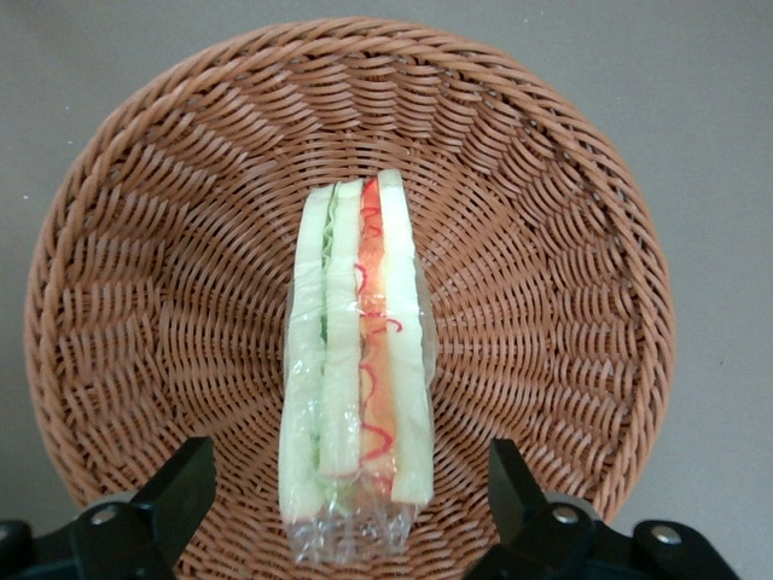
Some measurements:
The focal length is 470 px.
Against the basket at pixel (556, 303), is the sandwich at pixel (358, 363) positioned right or left in this shot?
left

What is the depth of the basket at pixel (556, 303) relative to the sandwich at pixel (358, 363), as seen from the camera: closer or farther?
farther

